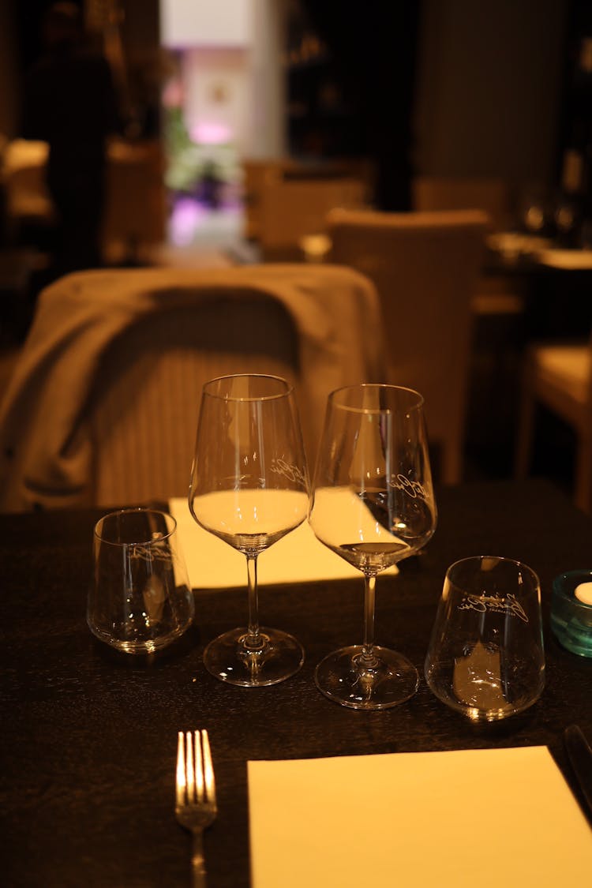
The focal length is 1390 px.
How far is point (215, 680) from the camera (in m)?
1.051
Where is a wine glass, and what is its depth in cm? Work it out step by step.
Pixel: (372, 523)
Edges: (365, 707), (376, 384)
Size in the image = √((376 - 365)² + (707 - 384)²) = 323 px
True size ≈ 24.0 cm
Distance = focal length · true size / size in the image = 1390 · 24.0 / 323 = 103.3 cm
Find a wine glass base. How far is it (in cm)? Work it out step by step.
Pixel: (365, 679)
Edges: (314, 676), (418, 681)
Size in the image = √((418 - 314)² + (681 - 676)²) = 104 px
True size ≈ 7.9 cm
Distance = focal length · true size / size in the image = 1390 · 7.9 / 104 = 105.6 cm
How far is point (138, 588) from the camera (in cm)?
107.3
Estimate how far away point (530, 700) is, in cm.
101.2
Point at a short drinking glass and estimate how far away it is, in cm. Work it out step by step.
Pixel: (487, 638)
Edges: (484, 720), (492, 556)
Size in the image = √((492 - 484)² + (720 - 556)²) = 164 px
True size ≈ 12.0 cm
Distance = focal length · true size / size in the image = 1390 · 12.0 / 164 = 101.7 cm
